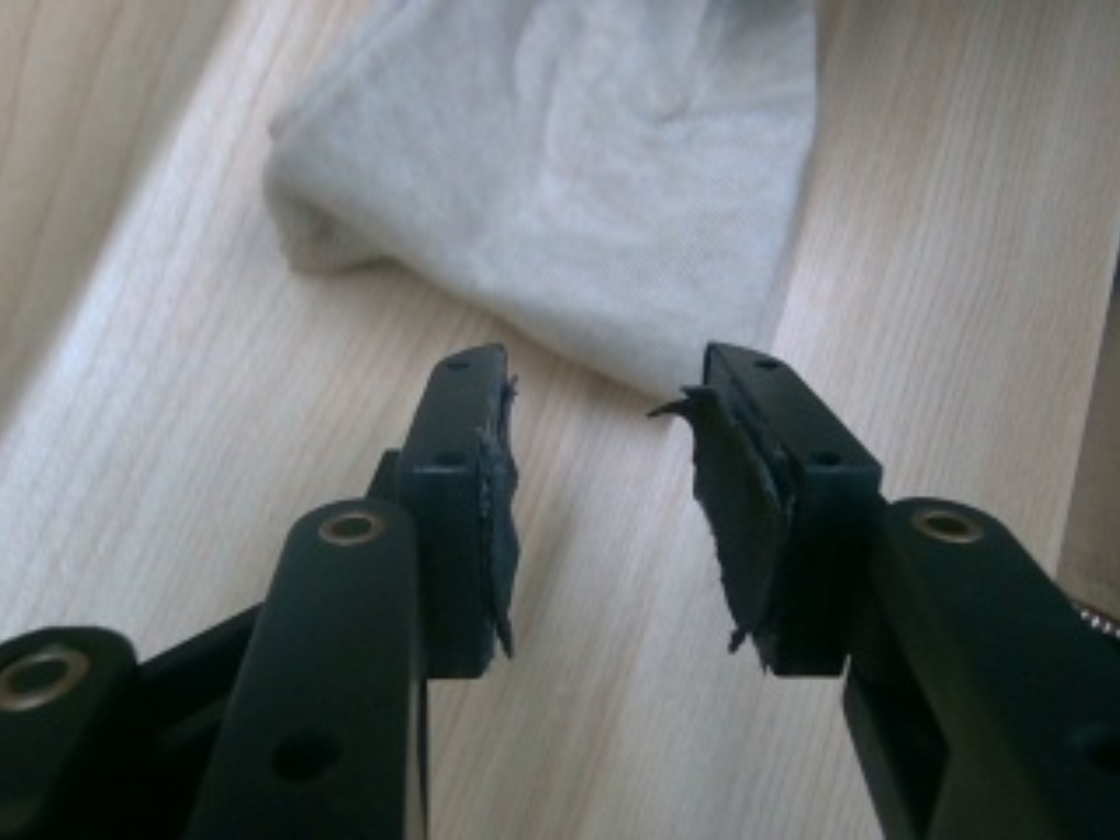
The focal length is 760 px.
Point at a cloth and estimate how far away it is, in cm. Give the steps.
Location: (540, 148)
Opposite edges: (267, 197), (796, 197)
Size in the image = 796 - 267 = 529 px
True size ~ 9.3 cm
Distance = focal length * true size / size in the image = 760 * 9.3 / 529 = 13.4 cm
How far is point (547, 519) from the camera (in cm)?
14.3
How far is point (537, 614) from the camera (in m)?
0.140
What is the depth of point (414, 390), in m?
0.143
